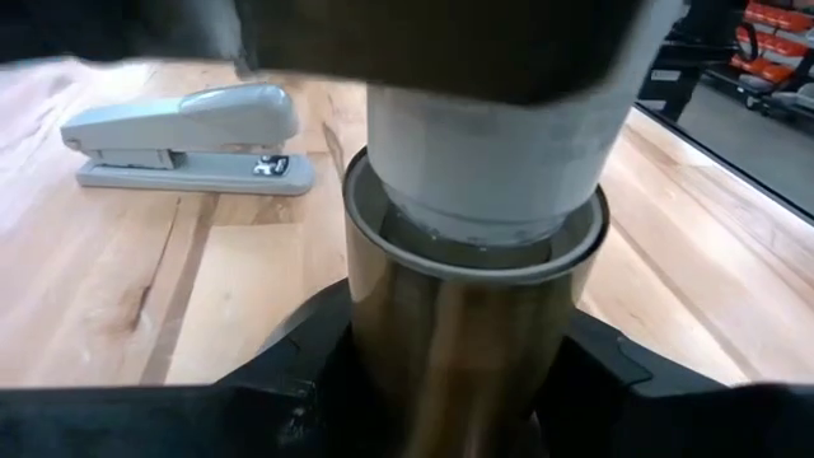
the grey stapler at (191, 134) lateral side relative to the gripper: left
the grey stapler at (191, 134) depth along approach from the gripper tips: 10.9 cm
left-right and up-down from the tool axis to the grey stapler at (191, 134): 11.8 cm to the left and 3.2 cm up
